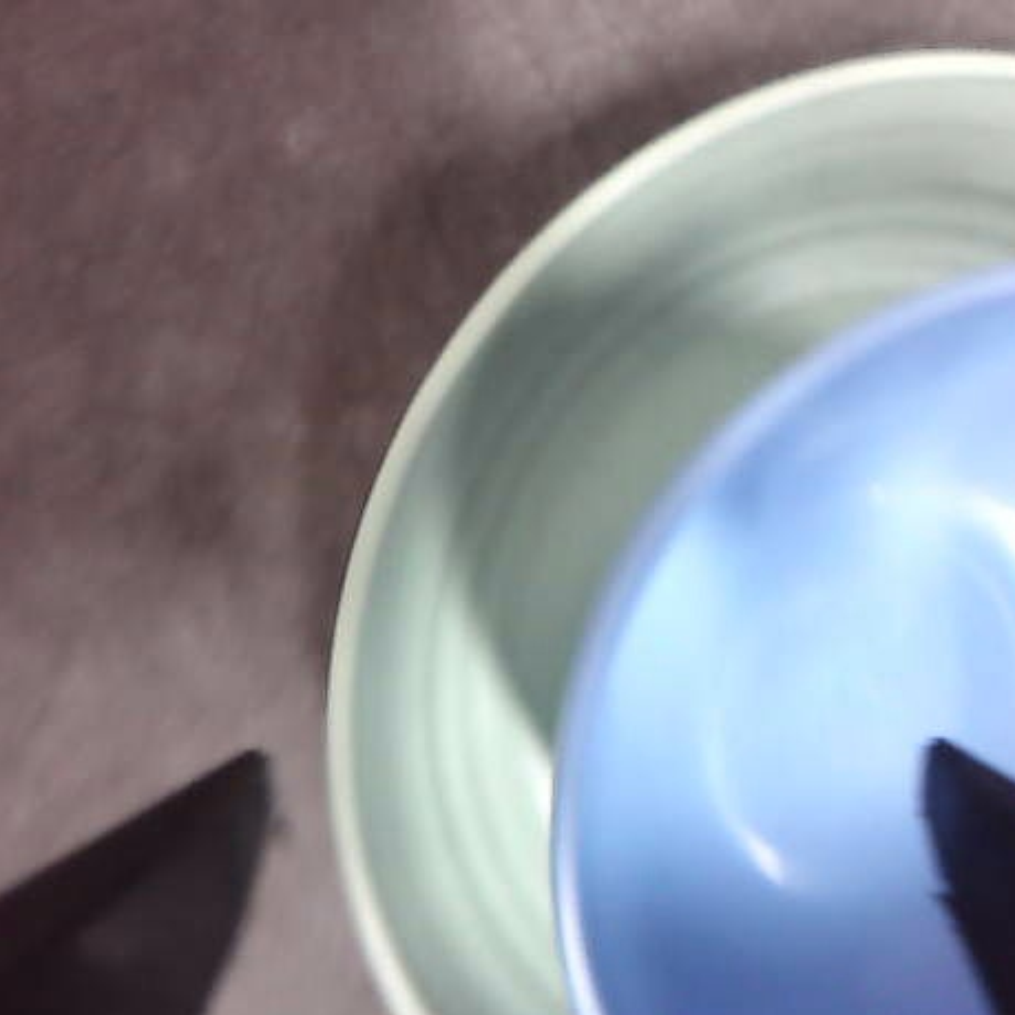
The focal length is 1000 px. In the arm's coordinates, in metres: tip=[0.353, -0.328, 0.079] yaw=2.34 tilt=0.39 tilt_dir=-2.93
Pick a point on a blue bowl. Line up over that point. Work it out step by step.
Blue bowl: at (993, 529)
Spot straight below the gripper: (600, 764)
Offset right in the image ≈ 0.079 m
Offset up in the image ≈ 0.028 m
Image right, in the arm's axes = (cos(yaw), sin(yaw)) = (cos(2.34), sin(2.34)) = (-0.696, 0.718)
Image up, in the arm's axes = (-sin(yaw), cos(yaw)) = (-0.718, -0.696)
Move = offset right * image right + offset up * image up = 0.079 * (-0.696, 0.718) + 0.028 * (-0.718, -0.696) = (-0.075, 0.037) m
Target = tip + move = (0.353, -0.328) + (-0.075, 0.037) = (0.278, -0.291) m
Distance to move = sqrt((-0.075)^2 + 0.037^2) = 0.084 m
Lined up before moving (within 0.02 m)? 0.084 >= 0.02, so no
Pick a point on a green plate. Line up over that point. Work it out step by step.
Green plate: at (852, 186)
Spot straight below the gripper: (600, 764)
Offset right in the image ≈ 0.047 m
Offset up in the image ≈ 0.084 m
Image right, in the arm's axes = (cos(yaw), sin(yaw)) = (cos(2.34), sin(2.34)) = (-0.696, 0.718)
Image up, in the arm's axes = (-sin(yaw), cos(yaw)) = (-0.718, -0.696)
Move = offset right * image right + offset up * image up = 0.047 * (-0.696, 0.718) + 0.084 * (-0.718, -0.696) = (-0.093, -0.025) m
Target = tip + move = (0.353, -0.328) + (-0.093, -0.025) = (0.260, -0.353) m
Distance to move = sqrt((-0.093)^2 + (-0.025)^2) = 0.096 m
Lined up before moving (within 0.02 m)? 0.096 >= 0.02, so no
